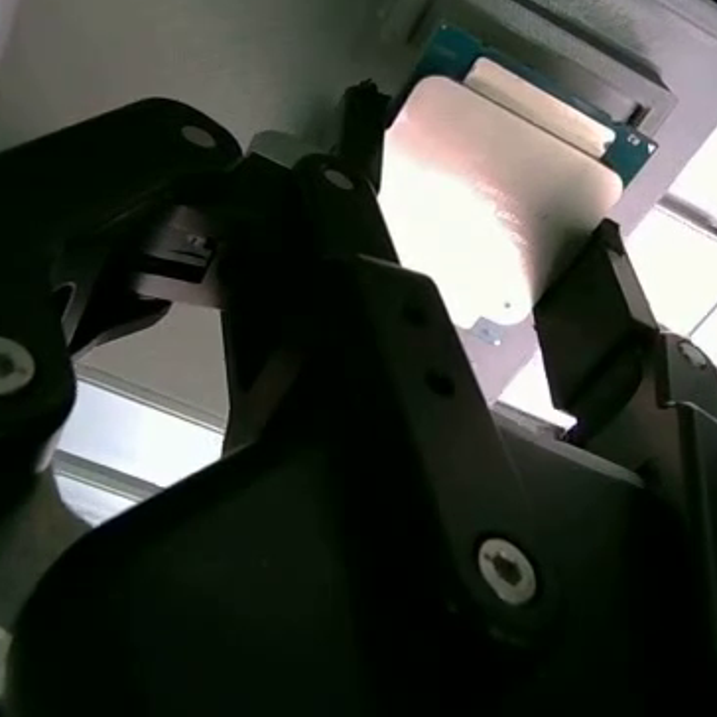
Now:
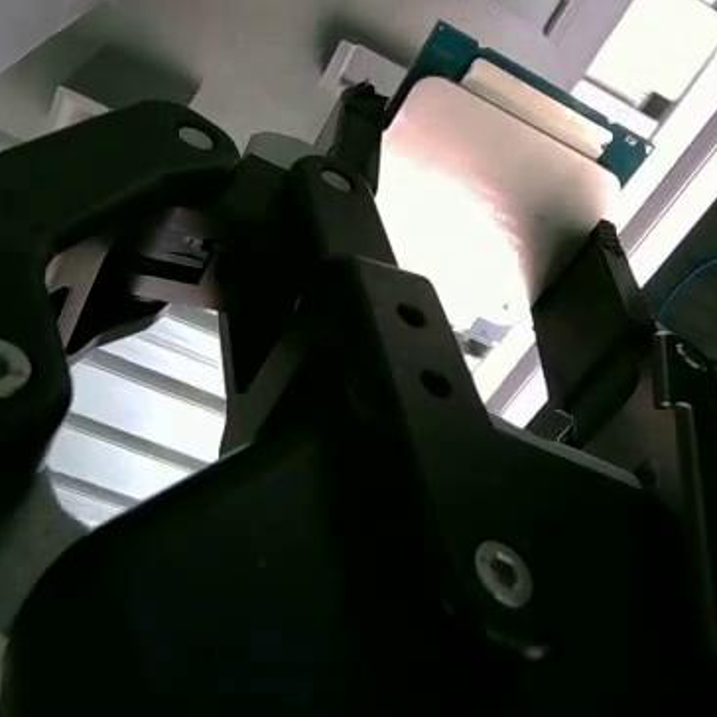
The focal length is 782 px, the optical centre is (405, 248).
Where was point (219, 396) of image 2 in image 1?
hidden
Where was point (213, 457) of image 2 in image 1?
hidden
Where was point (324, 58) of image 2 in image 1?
hidden
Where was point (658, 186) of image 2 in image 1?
out of view
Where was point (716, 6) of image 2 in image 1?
out of view
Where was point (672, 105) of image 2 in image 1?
out of view
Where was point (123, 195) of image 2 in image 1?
on the gripper
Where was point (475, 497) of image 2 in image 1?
on the gripper
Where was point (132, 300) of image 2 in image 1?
on the gripper
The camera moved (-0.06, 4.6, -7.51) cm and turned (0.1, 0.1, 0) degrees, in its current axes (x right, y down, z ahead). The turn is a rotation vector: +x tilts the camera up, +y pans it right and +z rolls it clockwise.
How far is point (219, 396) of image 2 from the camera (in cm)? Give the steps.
In image 1: hidden, so can't triangulate
Estimated depth ≈ 33.7 cm
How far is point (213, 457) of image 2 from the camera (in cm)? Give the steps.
In image 1: hidden, so can't triangulate
Estimated depth ≈ 35.4 cm
